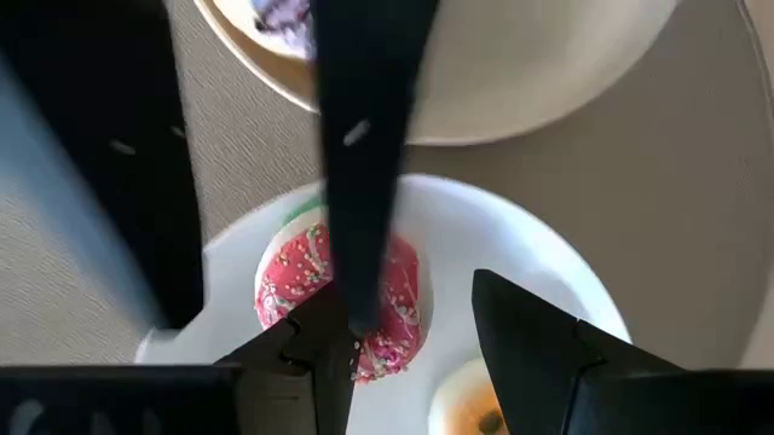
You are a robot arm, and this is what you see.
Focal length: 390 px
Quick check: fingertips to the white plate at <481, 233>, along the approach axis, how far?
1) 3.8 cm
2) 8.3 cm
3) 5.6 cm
3
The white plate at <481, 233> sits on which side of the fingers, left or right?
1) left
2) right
2
